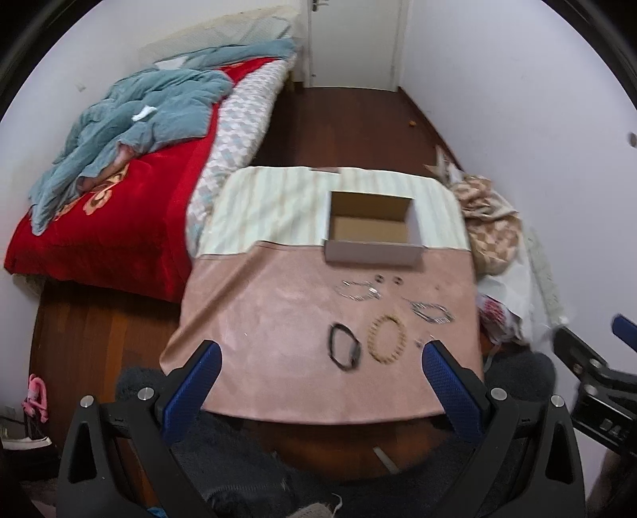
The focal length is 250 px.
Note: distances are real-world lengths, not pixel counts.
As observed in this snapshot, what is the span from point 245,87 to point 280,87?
32.4cm

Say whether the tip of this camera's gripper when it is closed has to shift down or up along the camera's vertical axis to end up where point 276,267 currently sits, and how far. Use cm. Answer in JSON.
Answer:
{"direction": "up", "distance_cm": 4.1}

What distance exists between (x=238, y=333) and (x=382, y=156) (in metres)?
1.33

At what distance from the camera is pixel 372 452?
638 millimetres

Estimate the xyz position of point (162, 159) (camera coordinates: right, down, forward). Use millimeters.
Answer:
(-470, -329, 561)

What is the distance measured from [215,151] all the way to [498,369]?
2.925 feet

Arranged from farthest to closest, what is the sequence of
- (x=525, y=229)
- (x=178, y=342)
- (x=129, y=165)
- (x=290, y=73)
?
(x=290, y=73) > (x=525, y=229) > (x=129, y=165) > (x=178, y=342)

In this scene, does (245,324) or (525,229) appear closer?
(245,324)

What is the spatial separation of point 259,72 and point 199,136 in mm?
801

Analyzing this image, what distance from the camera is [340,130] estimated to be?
146.3 centimetres

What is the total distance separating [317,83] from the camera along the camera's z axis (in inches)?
73.72

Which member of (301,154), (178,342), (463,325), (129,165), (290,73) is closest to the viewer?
(178,342)

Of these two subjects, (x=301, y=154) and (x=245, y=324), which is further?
(x=301, y=154)

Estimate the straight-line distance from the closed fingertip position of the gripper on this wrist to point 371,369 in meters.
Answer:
0.28

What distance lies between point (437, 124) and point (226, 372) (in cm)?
185.2

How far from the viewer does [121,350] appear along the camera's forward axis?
761 millimetres

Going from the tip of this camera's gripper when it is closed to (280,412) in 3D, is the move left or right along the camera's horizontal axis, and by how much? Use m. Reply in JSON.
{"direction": "left", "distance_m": 0.061}

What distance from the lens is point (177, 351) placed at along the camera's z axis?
36.5 cm

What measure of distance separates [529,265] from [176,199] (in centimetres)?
119.6

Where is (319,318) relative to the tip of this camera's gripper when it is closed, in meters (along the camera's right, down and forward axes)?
(-0.001, 0.046, 0.278)

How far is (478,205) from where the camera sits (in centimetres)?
77.7

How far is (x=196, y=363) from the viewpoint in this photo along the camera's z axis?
0.09m

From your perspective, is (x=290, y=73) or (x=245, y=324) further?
(x=290, y=73)

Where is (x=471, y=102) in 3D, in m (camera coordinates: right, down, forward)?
(0.835, -0.927, 0.909)

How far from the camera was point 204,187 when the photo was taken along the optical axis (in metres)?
0.52

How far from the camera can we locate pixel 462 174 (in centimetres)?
98.8

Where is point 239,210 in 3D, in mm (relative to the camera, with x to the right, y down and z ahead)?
(-182, -136, 518)
